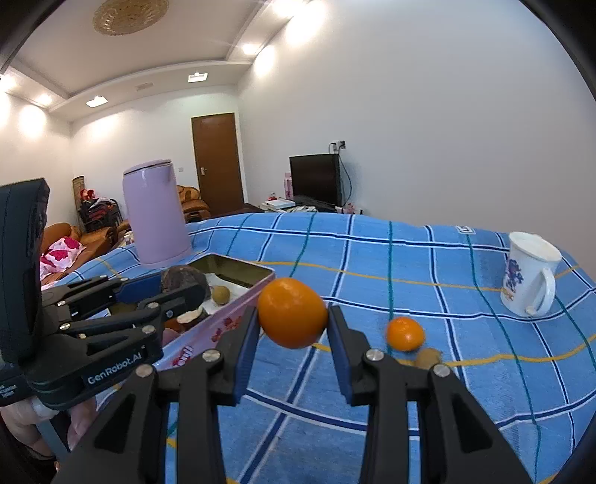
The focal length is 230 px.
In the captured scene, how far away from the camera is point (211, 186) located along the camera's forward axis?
414.8cm

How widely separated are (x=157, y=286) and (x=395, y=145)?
158.4 centimetres

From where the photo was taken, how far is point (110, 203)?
120.66 inches

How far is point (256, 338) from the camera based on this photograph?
106 millimetres

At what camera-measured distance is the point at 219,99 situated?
11.927ft

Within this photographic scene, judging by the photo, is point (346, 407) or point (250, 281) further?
point (250, 281)

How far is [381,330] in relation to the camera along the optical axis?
23.1 centimetres

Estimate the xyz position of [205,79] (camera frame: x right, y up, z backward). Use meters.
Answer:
(-1.605, 3.286, -3.121)

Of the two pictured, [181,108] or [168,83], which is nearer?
[168,83]

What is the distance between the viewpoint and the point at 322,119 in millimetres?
1868

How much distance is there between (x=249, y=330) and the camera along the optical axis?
95mm

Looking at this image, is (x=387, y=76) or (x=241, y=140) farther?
(x=241, y=140)

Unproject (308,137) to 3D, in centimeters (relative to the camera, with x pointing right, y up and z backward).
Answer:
(18.2, 121.6, -214.9)

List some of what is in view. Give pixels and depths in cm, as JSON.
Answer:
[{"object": "smooth round orange", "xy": [292, 312], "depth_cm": 10.4}]

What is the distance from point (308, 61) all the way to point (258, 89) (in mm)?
1479

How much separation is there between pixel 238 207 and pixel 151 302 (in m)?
4.65

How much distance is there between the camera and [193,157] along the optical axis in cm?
381.8

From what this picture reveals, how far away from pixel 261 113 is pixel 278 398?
3.65 meters
